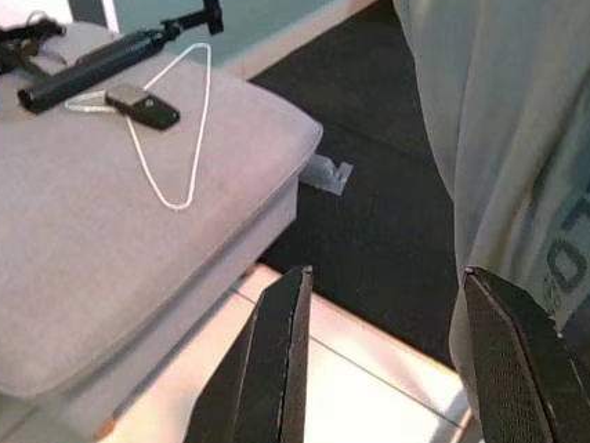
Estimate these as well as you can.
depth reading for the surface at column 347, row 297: 866 mm
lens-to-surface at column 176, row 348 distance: 801 mm
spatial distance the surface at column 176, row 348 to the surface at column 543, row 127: 698 mm
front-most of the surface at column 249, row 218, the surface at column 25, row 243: the surface at column 25, row 243
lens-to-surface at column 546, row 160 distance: 190 mm
